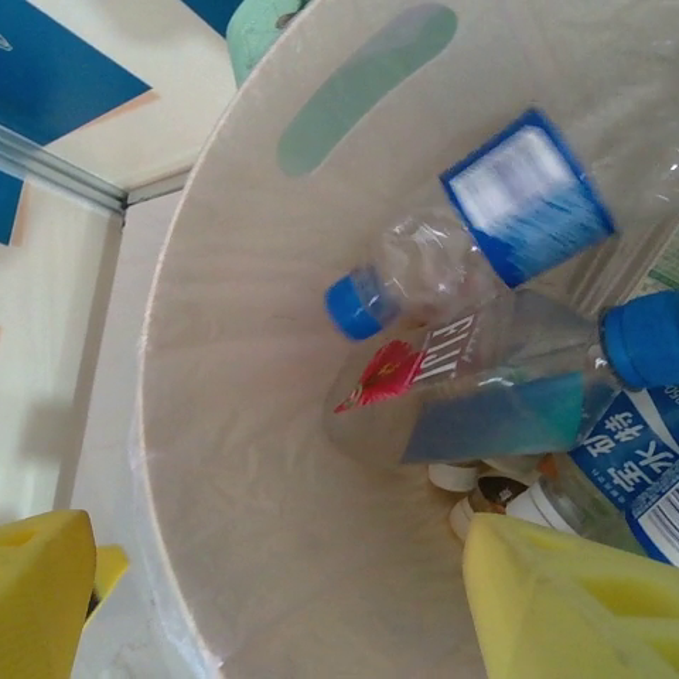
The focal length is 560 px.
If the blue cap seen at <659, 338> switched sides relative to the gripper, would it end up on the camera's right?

No.

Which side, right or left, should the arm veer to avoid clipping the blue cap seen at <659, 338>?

Left.

